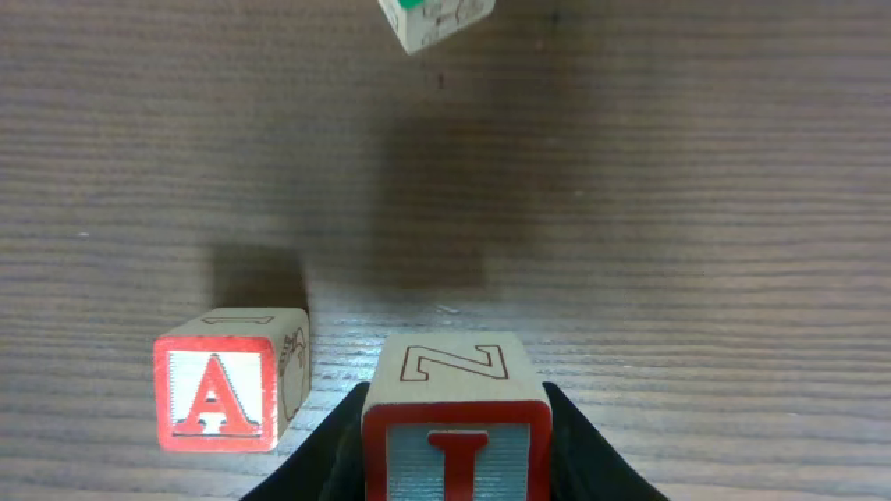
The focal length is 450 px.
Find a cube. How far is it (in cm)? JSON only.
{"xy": [428, 28], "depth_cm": 12.0}
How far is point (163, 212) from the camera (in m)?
0.136
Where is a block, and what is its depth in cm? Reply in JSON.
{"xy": [233, 355], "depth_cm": 11.1}
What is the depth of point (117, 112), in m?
0.132
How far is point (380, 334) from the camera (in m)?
0.143
